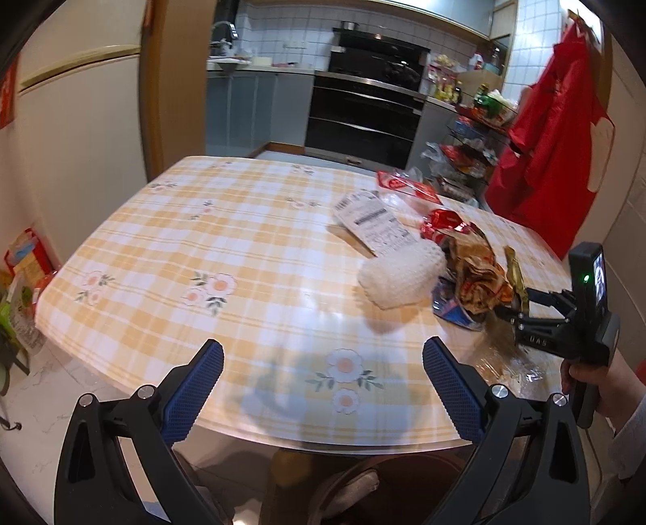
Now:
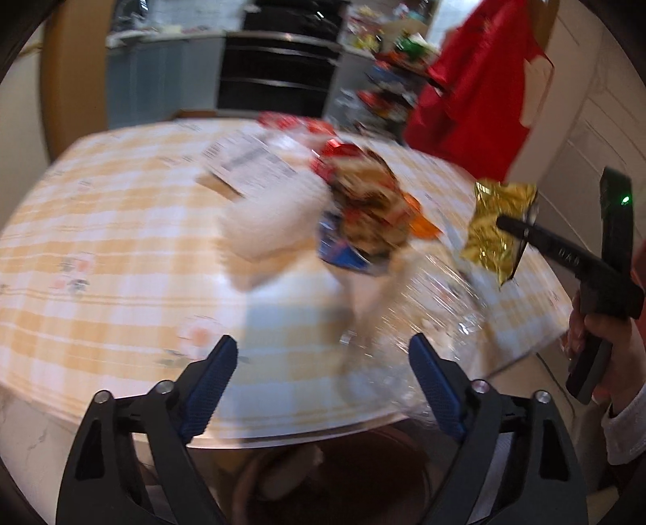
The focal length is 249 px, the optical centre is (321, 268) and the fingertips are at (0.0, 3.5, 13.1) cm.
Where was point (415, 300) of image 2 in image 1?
[499, 354]
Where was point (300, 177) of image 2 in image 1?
[421, 243]
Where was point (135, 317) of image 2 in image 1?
[282, 341]
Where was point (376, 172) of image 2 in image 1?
[482, 247]
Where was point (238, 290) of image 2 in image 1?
[375, 331]
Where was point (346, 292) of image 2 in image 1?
[451, 342]
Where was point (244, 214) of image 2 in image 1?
[385, 271]
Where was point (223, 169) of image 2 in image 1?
[353, 223]
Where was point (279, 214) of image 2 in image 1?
[410, 274]
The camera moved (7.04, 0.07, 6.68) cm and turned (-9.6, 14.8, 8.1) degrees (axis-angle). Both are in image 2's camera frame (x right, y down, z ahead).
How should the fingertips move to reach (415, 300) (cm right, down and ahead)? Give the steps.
Same point in image 1: (499, 354)
Lens distortion: too large to triangulate
Depth by eye ≈ 26.4 cm
Right of the camera ≈ 10.6 cm
Down from the camera ≈ 3.6 cm
From the fingertips = (right, down, depth) - fingertips = (10.6, 3.6, 26.4) - (0.0, 3.5, 13.1) = (10.6, 0.1, 13.3) cm
Between the fingers? no
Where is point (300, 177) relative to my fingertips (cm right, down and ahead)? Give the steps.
Same point in image 1: (421, 243)
Lens distortion: too large to triangulate
Depth by eye ≈ 27.0 cm
Right of the camera ≈ -2.3 cm
Down from the camera ≈ -10.3 cm
From the fingertips = (right, down, depth) - fingertips = (-2.3, -10.3, 27.0) - (0.0, 3.5, 13.1) = (-2.3, -13.8, 13.9) cm
Between the fingers? no
